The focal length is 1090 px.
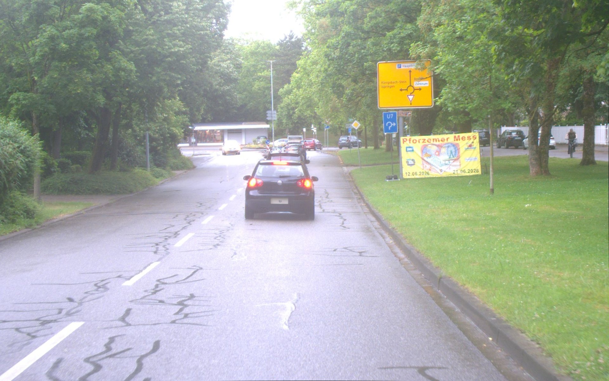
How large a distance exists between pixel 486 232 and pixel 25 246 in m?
8.42

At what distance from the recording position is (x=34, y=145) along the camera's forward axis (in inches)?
1071

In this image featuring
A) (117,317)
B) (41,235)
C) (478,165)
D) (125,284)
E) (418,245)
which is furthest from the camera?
(478,165)

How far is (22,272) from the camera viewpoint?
1543 cm

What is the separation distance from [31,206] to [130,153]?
30226 mm

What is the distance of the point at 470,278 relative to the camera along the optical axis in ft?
40.9

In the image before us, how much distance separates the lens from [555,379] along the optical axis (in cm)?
745

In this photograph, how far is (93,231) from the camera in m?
23.2

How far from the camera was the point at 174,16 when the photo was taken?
39708 millimetres

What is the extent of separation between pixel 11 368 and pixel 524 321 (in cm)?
425

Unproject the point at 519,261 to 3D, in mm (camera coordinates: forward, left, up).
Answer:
(13969, -2782, -956)

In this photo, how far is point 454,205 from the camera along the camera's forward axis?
90.1 feet

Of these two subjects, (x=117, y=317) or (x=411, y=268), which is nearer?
(x=117, y=317)

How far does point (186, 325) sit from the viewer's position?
10.1 metres

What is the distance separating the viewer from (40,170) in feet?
90.6

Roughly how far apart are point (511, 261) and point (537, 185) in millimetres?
20868

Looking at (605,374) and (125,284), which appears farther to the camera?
(125,284)

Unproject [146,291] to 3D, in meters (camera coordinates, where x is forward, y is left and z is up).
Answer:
(12.64, 1.82, -1.21)

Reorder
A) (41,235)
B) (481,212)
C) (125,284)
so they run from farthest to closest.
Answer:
(481,212) > (41,235) > (125,284)

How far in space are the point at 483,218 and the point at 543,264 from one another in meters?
8.77

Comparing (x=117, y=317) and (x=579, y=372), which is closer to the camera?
(x=579, y=372)

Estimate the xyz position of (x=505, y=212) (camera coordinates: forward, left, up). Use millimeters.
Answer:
(24397, -4547, -574)

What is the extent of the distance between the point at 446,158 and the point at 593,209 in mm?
22356
